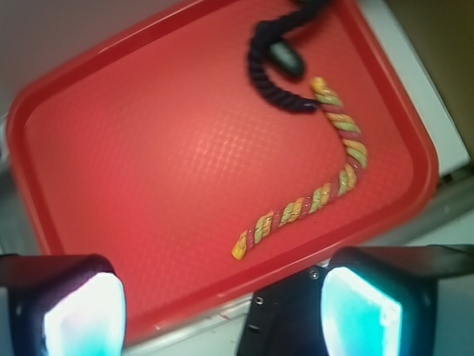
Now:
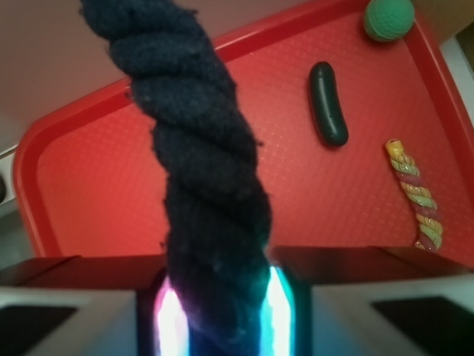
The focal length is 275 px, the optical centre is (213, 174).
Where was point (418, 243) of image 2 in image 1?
[347, 165]
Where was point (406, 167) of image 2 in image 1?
[328, 98]
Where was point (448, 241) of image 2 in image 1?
[377, 164]
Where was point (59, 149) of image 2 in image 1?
[44, 111]
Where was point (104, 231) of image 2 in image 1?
[82, 175]
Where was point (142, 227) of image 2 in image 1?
[112, 169]
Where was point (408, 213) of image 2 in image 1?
[336, 139]
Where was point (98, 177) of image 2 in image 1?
[75, 130]
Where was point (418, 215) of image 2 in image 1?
[345, 140]
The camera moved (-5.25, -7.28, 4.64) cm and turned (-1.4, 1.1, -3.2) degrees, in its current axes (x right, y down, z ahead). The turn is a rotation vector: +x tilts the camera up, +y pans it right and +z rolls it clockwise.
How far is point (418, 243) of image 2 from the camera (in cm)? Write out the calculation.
In image 1: (347, 165)
Lens distortion: too large to triangulate
Estimated depth ≈ 23.4 cm
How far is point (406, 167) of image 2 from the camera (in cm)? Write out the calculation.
In image 1: (328, 98)
Lens distortion: too large to triangulate
Estimated depth ≈ 23.5 cm
